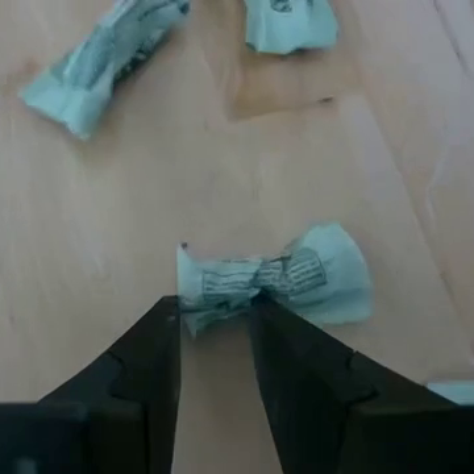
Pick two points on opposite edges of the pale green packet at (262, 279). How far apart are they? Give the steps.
Physical size ≈ 4.9 cm
Endpoints: (177, 287), (368, 271)
Size in pixels = sqrt((368 - 177)^2 + (287 - 271)^2) = 192 px
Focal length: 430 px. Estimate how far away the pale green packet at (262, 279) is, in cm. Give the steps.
Distance = focal length * physical size / size in pixels = 430 * 4.9 / 192 = 11.0 cm
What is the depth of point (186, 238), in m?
0.116
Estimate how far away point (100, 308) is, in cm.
11.2
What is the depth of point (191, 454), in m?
0.105
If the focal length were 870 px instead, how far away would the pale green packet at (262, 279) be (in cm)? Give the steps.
Distance = focal length * physical size / size in pixels = 870 * 4.9 / 192 = 22.2 cm
